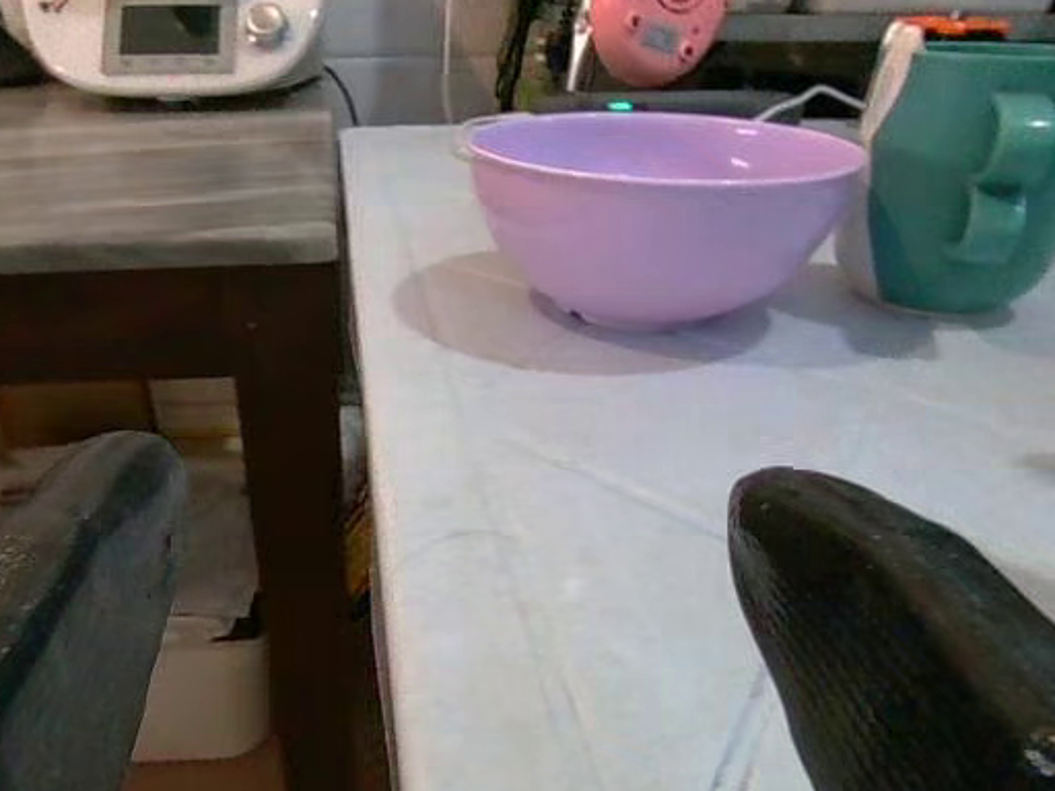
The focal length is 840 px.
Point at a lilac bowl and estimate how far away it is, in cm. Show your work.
Location: (652, 221)
Edges: (489, 222), (835, 222)
Apparent span = 835 − 489 = 346 px
Real span ≈ 11.7 cm
Depth = focal length × real span / apparent span = 840 × 11.7 / 346 = 28.4 cm
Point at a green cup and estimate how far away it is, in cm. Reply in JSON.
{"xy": [955, 229], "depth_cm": 29.6}
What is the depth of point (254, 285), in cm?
44.9
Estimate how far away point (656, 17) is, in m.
0.647
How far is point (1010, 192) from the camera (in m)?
0.275
